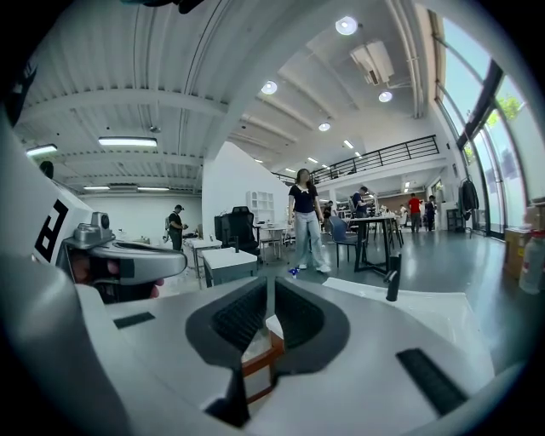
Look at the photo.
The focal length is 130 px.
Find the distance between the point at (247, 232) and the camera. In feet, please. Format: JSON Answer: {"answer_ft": 8.2}
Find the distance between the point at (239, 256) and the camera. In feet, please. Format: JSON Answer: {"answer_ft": 4.0}
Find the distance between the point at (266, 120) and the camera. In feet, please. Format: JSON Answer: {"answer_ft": 19.1}
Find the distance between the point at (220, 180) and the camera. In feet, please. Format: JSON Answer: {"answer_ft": 11.3}
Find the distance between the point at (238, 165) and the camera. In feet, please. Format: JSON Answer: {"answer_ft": 13.2}
